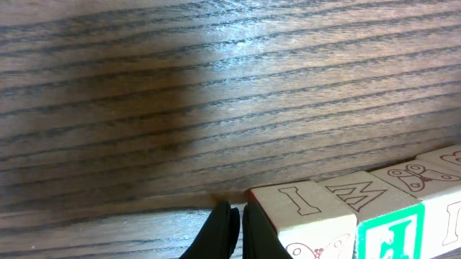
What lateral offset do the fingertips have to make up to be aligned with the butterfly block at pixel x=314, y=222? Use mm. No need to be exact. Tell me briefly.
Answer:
Roughly 29 mm to the right for the butterfly block at pixel x=314, y=222.
